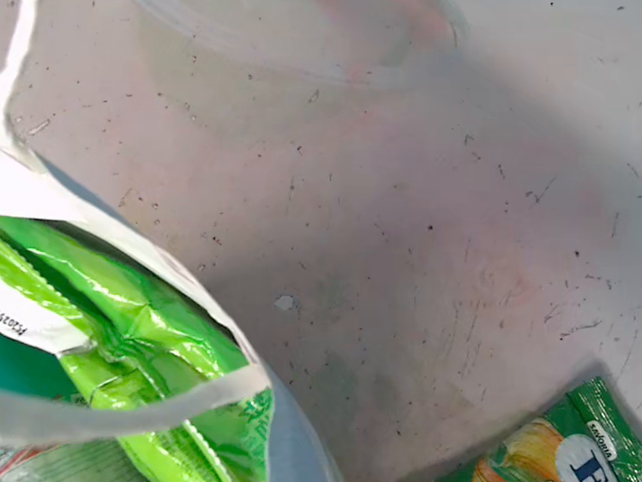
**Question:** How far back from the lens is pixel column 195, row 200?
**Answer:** 39.8 centimetres

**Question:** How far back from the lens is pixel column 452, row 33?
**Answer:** 42.9 centimetres

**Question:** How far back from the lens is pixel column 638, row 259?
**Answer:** 37.9 centimetres

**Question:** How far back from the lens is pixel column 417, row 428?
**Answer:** 35.2 centimetres

